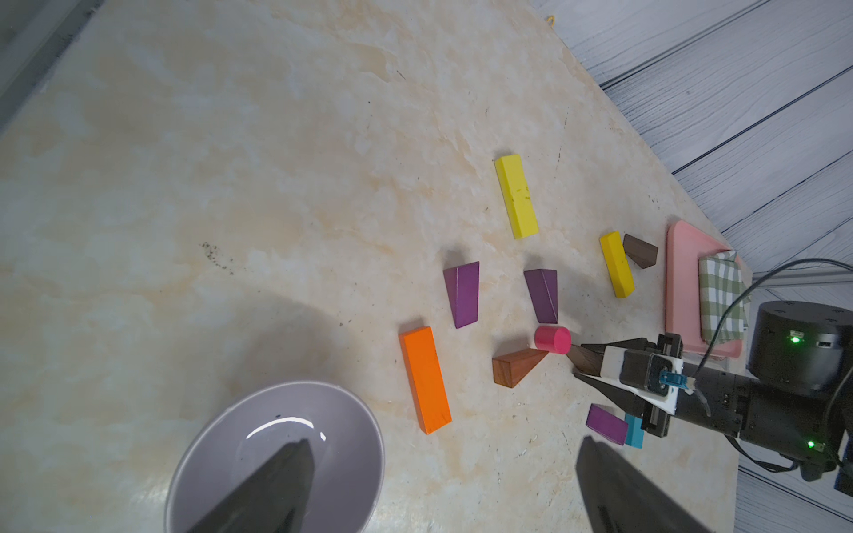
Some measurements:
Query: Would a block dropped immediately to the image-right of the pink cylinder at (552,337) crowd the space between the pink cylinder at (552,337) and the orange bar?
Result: No.
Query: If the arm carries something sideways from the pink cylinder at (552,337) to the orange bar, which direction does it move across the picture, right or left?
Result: Left.
